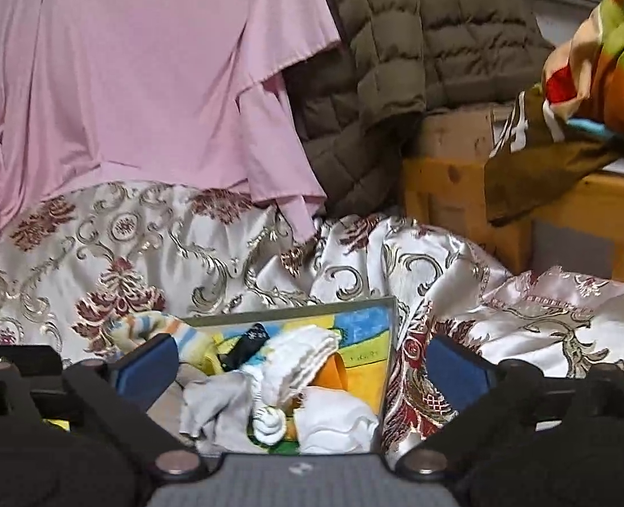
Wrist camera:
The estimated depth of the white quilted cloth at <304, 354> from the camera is 35.3 cm.
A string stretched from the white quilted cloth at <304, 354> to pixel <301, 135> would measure 57.6 cm.
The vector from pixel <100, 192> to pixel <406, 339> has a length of 66.9 cm.
